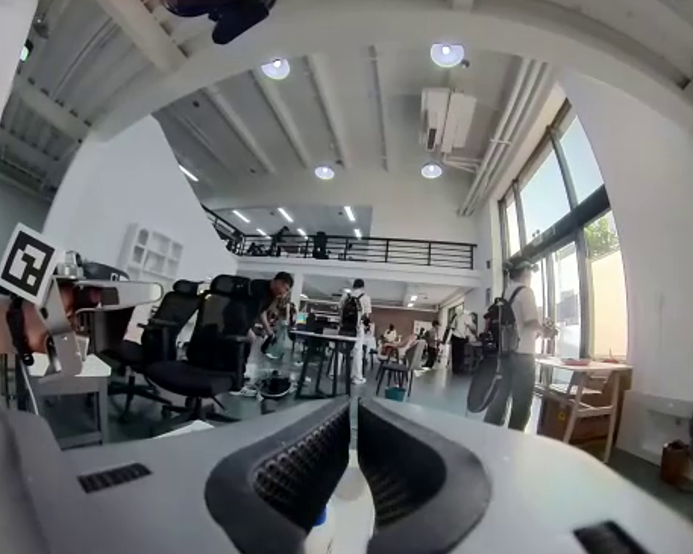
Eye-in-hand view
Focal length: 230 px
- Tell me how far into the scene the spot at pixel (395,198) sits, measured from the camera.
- About 7.2 meters from the camera.
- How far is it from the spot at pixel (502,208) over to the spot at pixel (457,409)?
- Best guess: 5.2 meters.
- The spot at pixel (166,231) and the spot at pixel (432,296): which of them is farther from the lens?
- My answer is the spot at pixel (432,296).
